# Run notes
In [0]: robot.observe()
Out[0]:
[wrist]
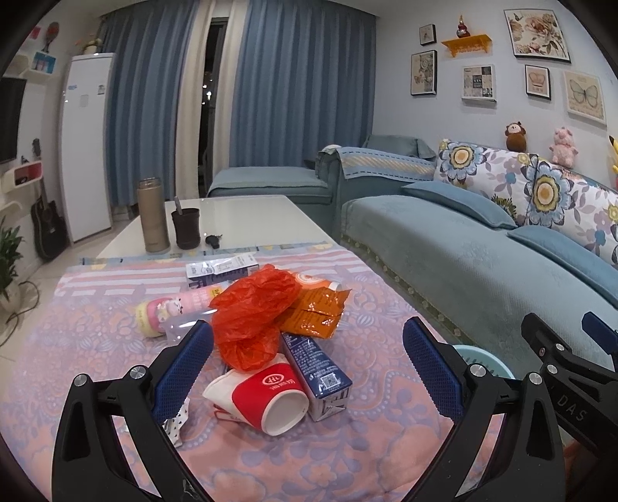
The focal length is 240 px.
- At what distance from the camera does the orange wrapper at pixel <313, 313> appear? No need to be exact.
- 0.25 m.
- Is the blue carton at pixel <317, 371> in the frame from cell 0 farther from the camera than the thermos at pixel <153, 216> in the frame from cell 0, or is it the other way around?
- The thermos.
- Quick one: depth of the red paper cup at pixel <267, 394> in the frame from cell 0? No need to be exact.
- 0.17 m.
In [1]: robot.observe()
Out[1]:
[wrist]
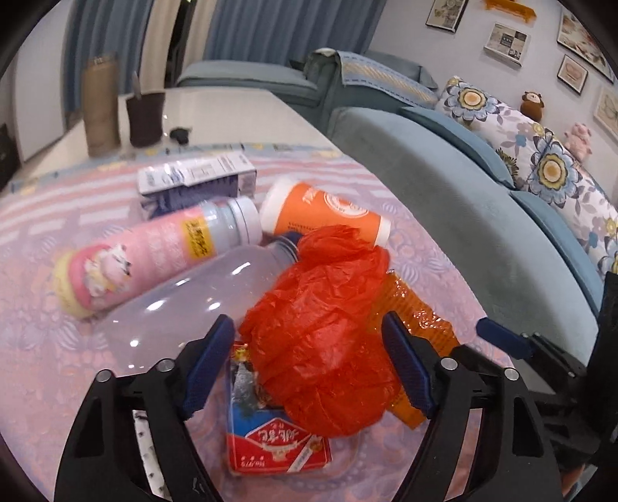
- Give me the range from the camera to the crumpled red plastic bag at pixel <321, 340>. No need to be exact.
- 0.09 m.
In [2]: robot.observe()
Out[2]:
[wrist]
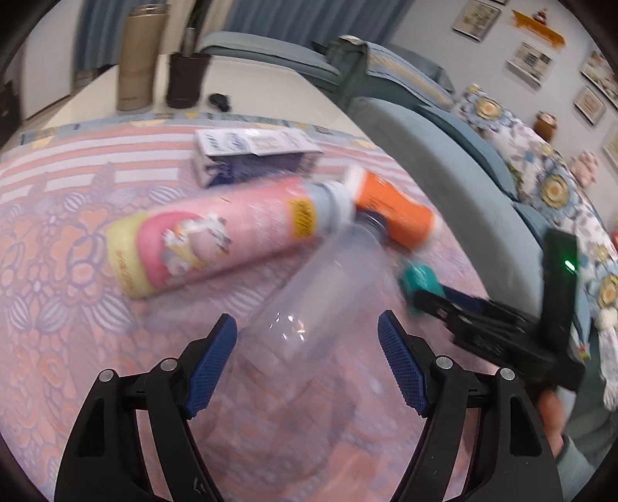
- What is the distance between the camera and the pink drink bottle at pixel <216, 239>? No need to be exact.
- 0.13 m.
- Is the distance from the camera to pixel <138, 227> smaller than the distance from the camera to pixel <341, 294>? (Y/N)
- Y.
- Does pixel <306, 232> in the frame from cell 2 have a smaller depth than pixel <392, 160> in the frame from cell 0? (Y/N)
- Y.
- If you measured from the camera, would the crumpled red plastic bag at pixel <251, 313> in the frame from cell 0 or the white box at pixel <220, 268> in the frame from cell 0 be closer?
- The crumpled red plastic bag.
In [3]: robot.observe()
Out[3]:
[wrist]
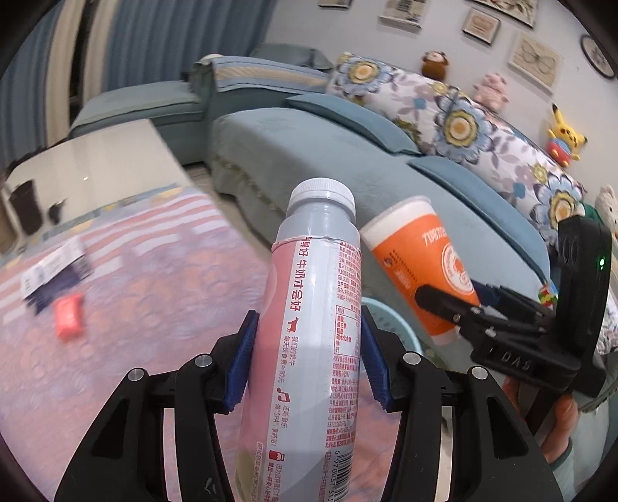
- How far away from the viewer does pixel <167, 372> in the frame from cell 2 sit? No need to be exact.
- 0.06 m.
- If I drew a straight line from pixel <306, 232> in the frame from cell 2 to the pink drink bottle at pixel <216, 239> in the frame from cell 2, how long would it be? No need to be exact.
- 0.06 m.
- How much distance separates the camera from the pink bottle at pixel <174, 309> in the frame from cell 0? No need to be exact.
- 0.27 m.
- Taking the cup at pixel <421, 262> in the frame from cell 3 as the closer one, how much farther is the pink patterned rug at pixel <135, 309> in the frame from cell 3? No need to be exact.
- 0.07 m.
